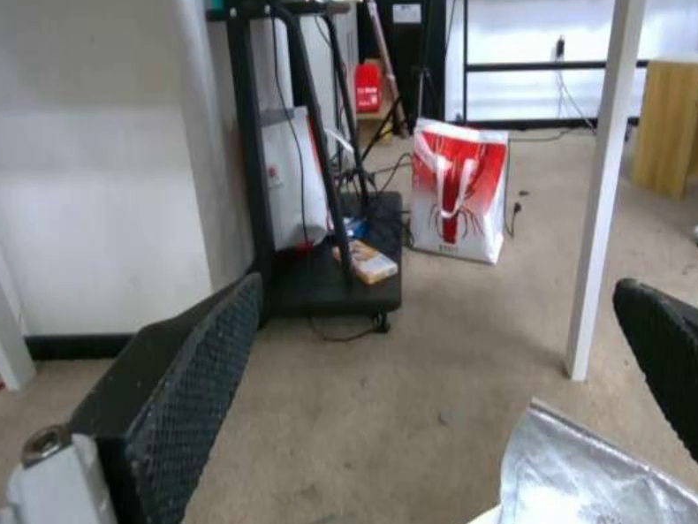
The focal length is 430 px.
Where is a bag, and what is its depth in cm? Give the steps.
Location: (459, 160)
Edge pixels: (413, 189), (505, 194)
Size in pixels = √((505 - 413)² + (194 - 189)²) = 92 px
Real size ≈ 27.4 cm
Depth = focal length · real size / size in pixels = 430 · 27.4 / 92 = 128.1 cm
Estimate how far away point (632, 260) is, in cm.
129.6
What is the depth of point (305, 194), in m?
1.090
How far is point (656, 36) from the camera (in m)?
2.649
